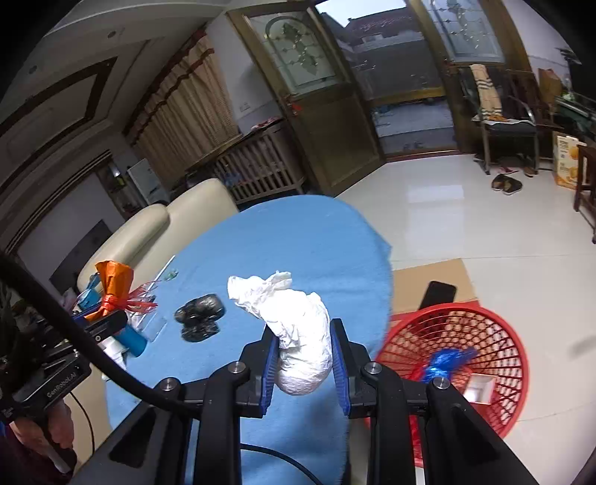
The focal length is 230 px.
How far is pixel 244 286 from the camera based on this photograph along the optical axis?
0.103 m

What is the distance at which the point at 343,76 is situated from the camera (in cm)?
165.1

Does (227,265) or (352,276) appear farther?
(227,265)

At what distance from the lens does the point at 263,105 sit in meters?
2.258

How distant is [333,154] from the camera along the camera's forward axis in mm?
1929

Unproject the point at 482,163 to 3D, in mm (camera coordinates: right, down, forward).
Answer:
(1713, -938, 1505)

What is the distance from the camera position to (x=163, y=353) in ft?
1.392

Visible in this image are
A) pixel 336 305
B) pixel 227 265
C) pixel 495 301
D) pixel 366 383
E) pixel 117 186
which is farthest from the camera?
pixel 117 186

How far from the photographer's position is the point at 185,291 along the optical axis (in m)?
0.593

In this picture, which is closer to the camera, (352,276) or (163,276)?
(352,276)

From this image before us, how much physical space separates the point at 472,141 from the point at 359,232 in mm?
2343

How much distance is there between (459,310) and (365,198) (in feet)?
5.616

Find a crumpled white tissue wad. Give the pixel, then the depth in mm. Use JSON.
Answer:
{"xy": [298, 336], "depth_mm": 91}

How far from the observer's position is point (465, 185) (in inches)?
54.62

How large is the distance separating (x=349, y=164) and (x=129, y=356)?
2.225 m

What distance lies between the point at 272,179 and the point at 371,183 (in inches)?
39.22

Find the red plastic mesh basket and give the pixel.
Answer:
(495, 328)

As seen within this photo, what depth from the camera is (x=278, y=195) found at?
2401mm

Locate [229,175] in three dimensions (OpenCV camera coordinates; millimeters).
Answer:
(-819, -991, 2384)
